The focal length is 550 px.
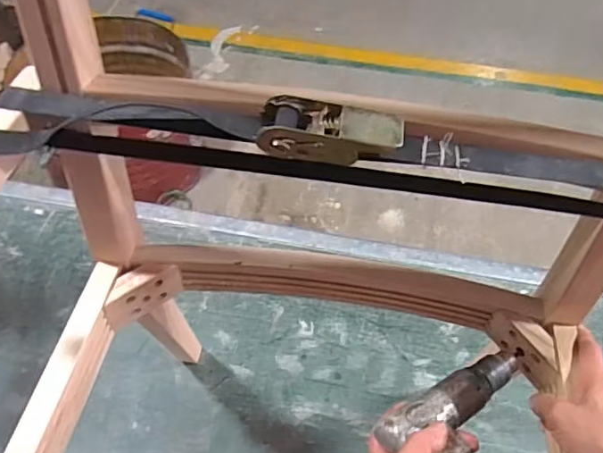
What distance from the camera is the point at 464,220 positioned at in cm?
186.6

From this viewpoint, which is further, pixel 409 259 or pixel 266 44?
pixel 266 44

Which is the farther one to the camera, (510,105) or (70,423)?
(510,105)

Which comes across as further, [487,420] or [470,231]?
[470,231]

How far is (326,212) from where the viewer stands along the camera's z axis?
1.94m

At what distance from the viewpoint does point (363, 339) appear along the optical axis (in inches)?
37.52

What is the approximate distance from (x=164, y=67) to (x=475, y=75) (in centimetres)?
129.2

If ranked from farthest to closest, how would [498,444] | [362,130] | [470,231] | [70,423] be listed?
[470,231], [498,444], [70,423], [362,130]

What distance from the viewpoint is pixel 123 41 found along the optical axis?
6.441 ft

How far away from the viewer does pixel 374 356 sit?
0.94 m

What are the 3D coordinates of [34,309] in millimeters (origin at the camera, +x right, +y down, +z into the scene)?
(-471, 147, 980)

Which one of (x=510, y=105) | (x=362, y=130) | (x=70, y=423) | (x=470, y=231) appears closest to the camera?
(x=362, y=130)

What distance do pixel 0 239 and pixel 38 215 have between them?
8.0 cm

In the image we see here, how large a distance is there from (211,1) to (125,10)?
0.39 metres

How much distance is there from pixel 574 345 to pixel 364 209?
144.4 cm

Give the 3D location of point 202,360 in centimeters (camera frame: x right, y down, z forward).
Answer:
(-16.8, 22.8, 92.8)

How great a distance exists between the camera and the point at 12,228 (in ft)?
3.56

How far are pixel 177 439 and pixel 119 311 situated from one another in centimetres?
39.9

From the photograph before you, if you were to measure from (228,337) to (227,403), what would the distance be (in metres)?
0.12

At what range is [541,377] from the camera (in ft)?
1.72

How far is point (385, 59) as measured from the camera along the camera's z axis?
233.4cm

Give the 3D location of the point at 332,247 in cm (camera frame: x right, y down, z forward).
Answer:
(6.2, 4.2, 107.2)

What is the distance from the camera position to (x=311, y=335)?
0.96 m
